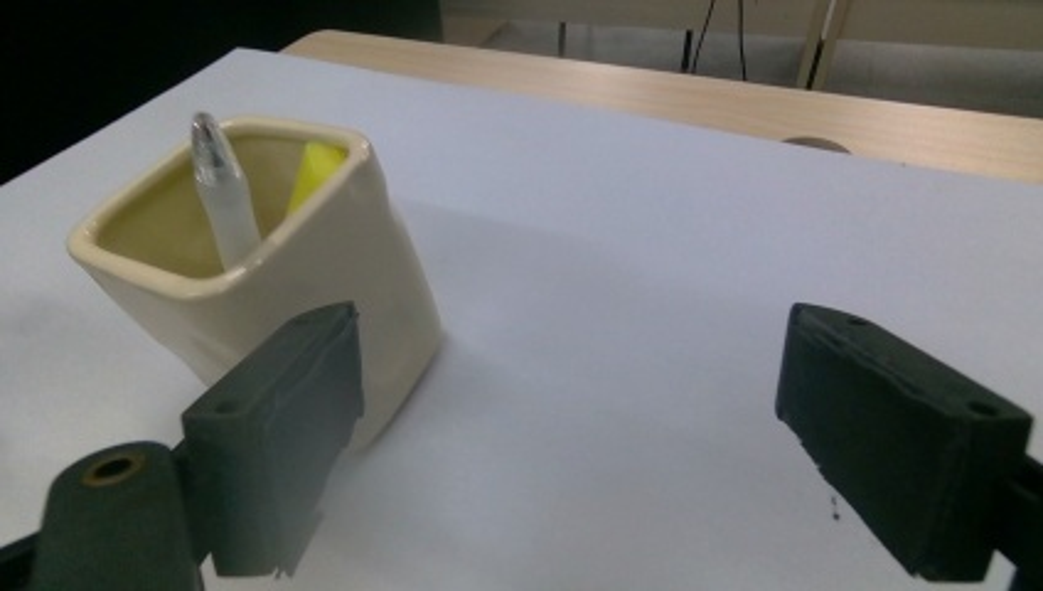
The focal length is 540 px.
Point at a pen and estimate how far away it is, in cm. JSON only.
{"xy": [222, 188], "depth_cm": 12.7}
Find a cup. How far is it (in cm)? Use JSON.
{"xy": [335, 254], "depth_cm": 16.8}
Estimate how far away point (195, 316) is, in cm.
14.6
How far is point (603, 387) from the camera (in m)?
0.225
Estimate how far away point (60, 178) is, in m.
0.419
